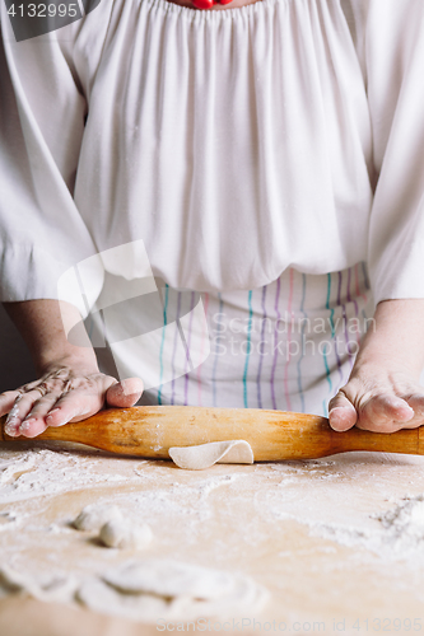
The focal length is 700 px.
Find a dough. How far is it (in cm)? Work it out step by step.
Pixel: (172, 592)
Edge pixels: (78, 592), (266, 594)
Apparent span = √((266 − 78)² + (594 − 592)²) = 188 px
True span ≈ 16.0 cm
Distance from the camera = focal length × true span ÷ apparent span = 700 × 16.0 ÷ 188 = 59.6 cm
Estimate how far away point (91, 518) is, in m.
0.70
